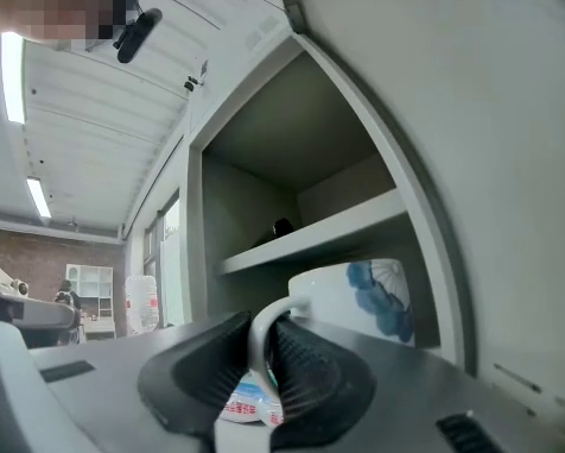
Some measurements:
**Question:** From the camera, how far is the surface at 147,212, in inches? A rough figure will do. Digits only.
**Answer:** 100

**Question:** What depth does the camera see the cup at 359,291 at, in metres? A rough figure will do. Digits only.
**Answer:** 0.10

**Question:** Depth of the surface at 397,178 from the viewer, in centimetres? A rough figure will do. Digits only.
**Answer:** 8

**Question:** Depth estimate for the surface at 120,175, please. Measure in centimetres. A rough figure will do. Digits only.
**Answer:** 193

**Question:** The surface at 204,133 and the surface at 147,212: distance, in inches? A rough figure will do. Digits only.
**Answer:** 123

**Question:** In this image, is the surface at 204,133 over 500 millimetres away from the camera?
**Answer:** no

